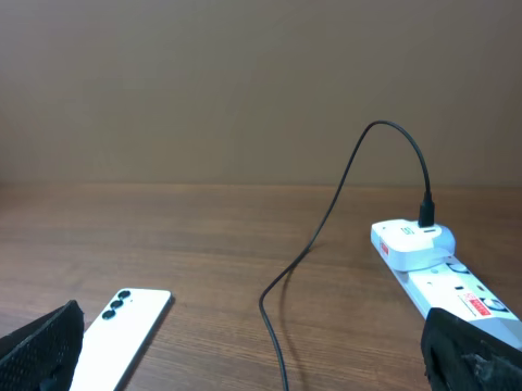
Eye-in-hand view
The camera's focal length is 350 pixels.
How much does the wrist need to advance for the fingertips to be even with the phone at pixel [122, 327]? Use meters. 0.197 meters.
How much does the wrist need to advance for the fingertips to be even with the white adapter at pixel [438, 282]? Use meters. 0.197 meters.
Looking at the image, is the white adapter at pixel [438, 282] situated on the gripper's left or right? I'm going with right.
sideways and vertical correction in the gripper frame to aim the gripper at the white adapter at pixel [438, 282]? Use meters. You'd move 0.174 meters right and 0.142 meters down.
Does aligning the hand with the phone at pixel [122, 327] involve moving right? No.
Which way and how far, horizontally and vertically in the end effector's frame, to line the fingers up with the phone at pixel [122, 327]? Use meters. Shift 0.135 meters left and 0.201 meters down.
